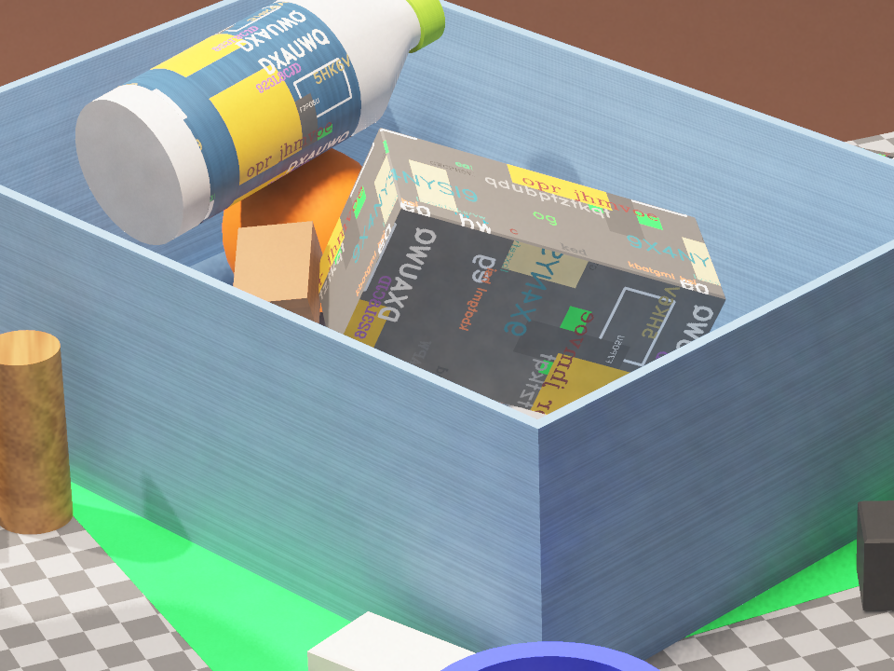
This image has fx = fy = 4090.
The picture puts the block seen at (x=280, y=266) at a depth of 1.63 m.
The distance from the camera to the bottle seen at (x=245, y=108) is 1.67 m.
The picture puts the box seen at (x=510, y=275) at a depth of 1.59 m.
The distance between the camera and the surface at (x=751, y=323) comes out to 1.52 m.
The cylinder seen at (x=33, y=435) lies at roughly 1.61 m from the camera.
Of the surface at (x=210, y=266) and the surface at (x=200, y=341), the one with the larger depth is the surface at (x=210, y=266).
